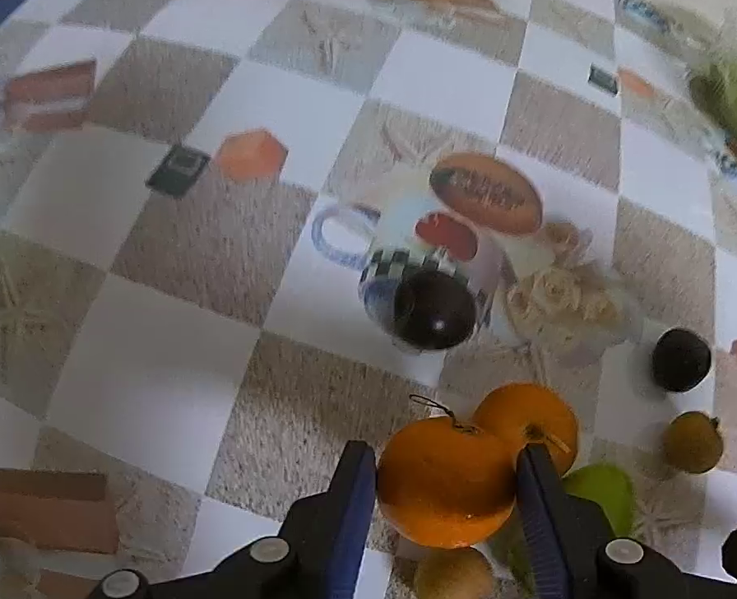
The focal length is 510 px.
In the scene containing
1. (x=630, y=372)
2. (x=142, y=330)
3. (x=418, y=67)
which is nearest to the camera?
(x=142, y=330)

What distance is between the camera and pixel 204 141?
20.5cm

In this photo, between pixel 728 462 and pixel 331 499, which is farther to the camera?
pixel 728 462

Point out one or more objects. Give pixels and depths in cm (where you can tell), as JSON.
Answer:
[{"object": "green mango", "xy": [609, 496]}, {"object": "small brown fruit", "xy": [454, 582], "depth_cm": 13.3}]

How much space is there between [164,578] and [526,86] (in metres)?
0.279

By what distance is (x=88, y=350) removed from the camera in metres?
0.164

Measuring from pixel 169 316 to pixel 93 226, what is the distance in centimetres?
5.4

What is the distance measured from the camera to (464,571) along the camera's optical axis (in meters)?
0.135

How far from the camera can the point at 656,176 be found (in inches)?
9.44

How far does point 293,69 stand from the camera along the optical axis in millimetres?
228

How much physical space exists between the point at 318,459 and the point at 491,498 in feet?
0.226

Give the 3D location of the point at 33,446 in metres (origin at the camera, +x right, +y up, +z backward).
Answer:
(-0.122, -0.049, -0.147)

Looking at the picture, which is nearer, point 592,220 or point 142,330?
point 142,330

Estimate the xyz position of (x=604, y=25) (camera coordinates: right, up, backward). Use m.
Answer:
(0.163, 0.203, -0.301)

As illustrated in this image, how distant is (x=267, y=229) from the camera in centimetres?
19.3

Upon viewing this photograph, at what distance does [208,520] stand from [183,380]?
4.8 centimetres

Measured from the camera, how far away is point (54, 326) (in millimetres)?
165

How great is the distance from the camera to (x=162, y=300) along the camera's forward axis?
176 mm
